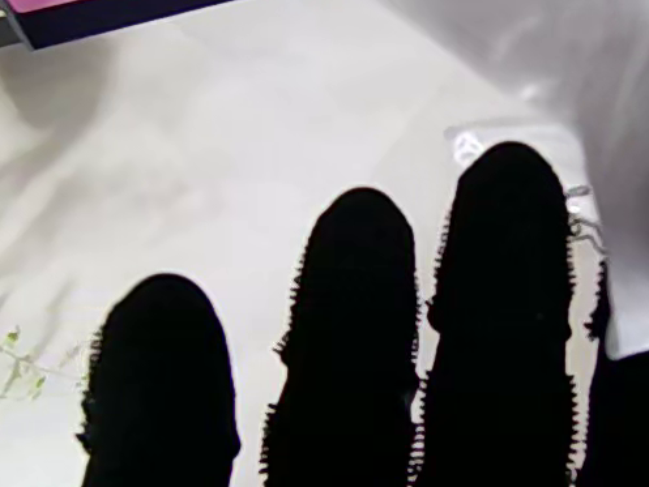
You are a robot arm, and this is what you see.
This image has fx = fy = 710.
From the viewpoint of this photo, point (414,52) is 66 cm away.
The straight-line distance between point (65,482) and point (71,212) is 21 cm.
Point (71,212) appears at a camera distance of 60 cm.
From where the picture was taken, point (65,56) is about 60 cm away.
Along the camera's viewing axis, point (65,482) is 60 cm out.
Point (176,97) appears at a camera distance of 62 cm.
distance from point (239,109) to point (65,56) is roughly 13 cm
